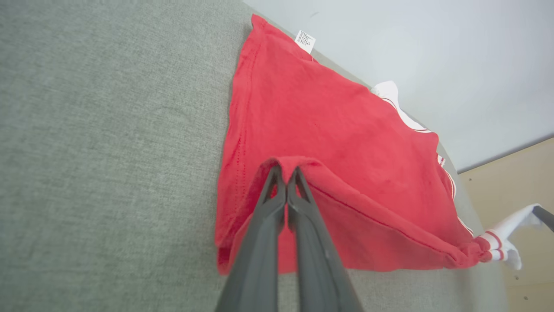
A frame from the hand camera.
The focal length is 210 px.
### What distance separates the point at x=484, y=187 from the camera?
98.0 cm

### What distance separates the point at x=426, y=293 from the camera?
23.4 cm

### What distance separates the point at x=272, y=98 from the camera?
19.5 cm

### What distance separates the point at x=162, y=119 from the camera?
13.2 cm

